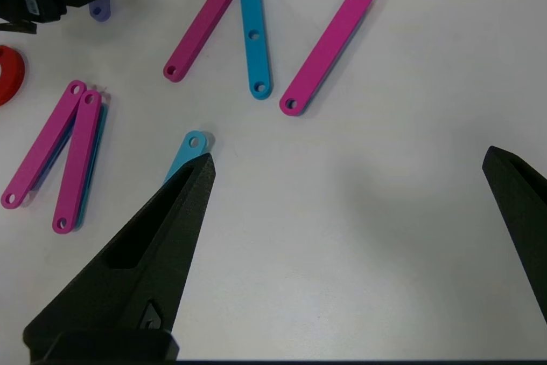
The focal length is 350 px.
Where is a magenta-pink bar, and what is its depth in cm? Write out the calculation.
Pixel: (24, 179)
Endpoints: (7, 208), (83, 82)
Apparent size = sqrt((83 - 7)**2 + (208 - 82)**2) = 147 px
Real size ~ 12.9 cm
Depth = focal length * real size / apparent size = 350 * 12.9 / 147 = 30.7 cm
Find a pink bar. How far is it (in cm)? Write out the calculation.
Pixel: (72, 188)
Endpoints: (62, 233), (94, 91)
Apparent size = sqrt((94 - 62)**2 + (233 - 91)**2) = 146 px
Real size ~ 12.8 cm
Depth = focal length * real size / apparent size = 350 * 12.8 / 146 = 30.7 cm
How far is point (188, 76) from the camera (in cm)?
31.6
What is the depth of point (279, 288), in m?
0.26
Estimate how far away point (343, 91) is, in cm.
28.8
